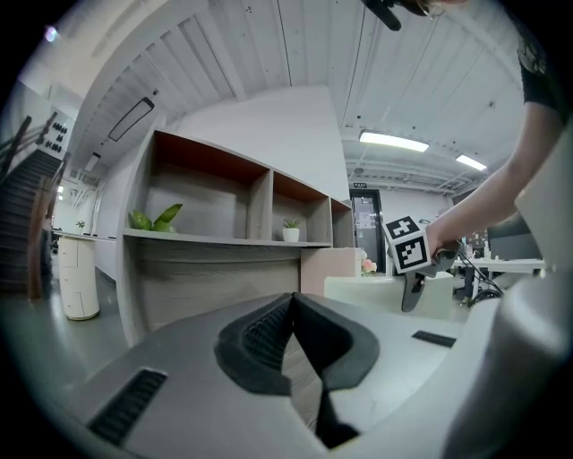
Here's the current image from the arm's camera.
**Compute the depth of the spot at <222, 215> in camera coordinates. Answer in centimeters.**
Roughly 39.4 cm.

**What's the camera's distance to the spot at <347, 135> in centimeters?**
Estimated at 180.3 cm.

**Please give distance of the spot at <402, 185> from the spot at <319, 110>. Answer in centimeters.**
Best guess: 346.9 cm.

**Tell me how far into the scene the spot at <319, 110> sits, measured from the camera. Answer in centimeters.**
It's roughly 105.1 cm from the lens.

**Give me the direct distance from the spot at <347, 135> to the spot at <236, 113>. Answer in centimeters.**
It's about 164.7 cm.

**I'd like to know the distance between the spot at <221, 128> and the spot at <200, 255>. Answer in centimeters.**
Straight line: 147.8 cm.

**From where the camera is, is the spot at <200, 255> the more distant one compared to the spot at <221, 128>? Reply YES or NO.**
NO

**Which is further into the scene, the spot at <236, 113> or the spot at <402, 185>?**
The spot at <402, 185> is further.

